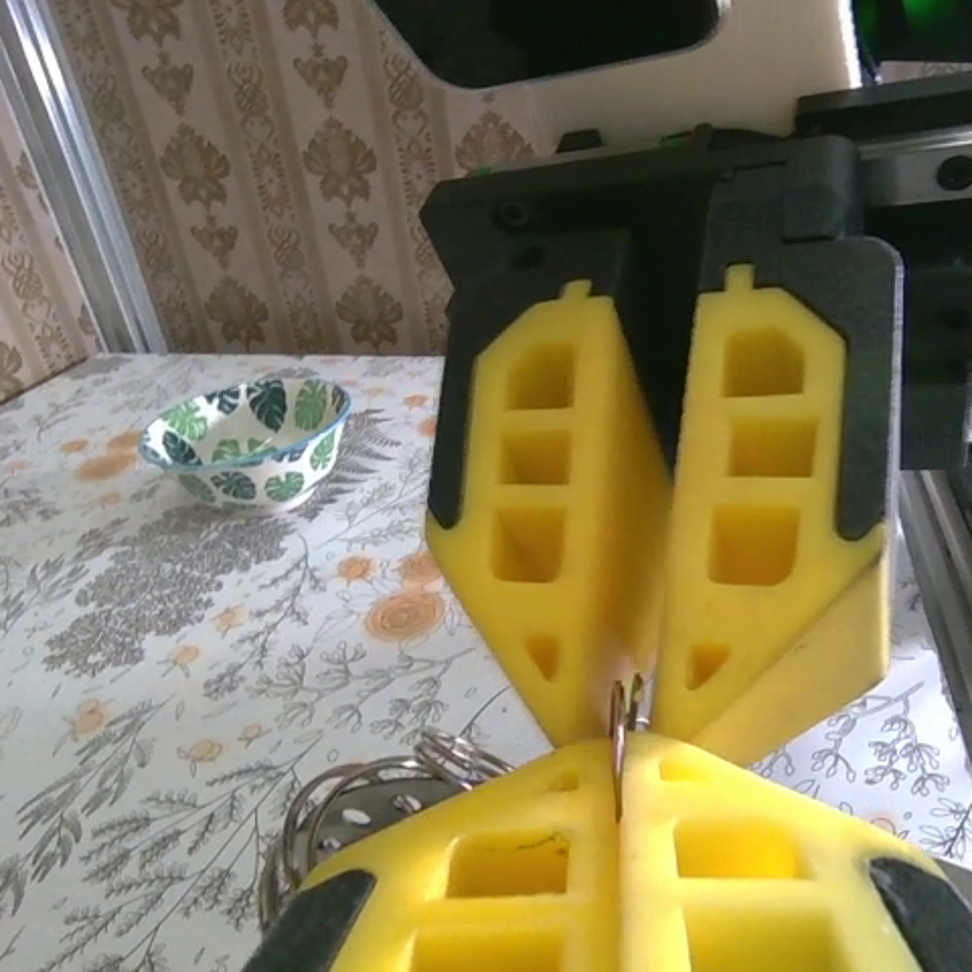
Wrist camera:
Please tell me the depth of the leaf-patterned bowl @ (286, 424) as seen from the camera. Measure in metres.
0.529 metres
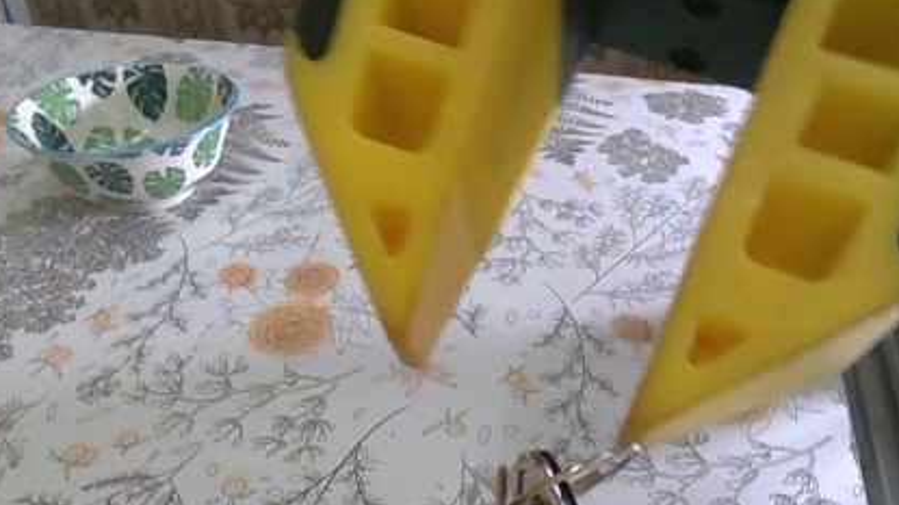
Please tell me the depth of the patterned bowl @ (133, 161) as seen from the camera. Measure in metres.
0.433 metres
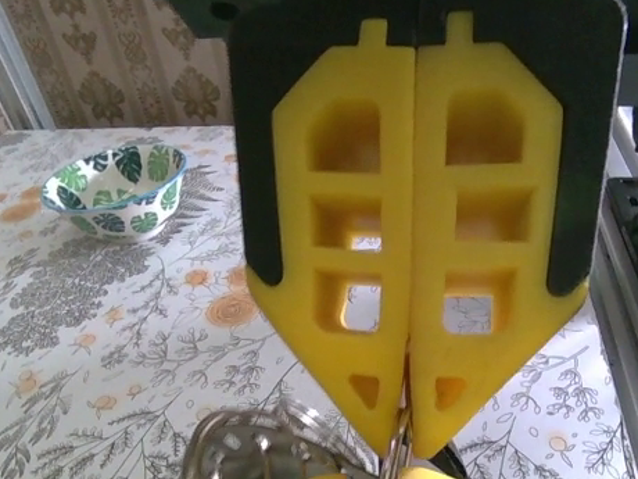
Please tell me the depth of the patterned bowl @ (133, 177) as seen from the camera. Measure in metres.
0.515 metres
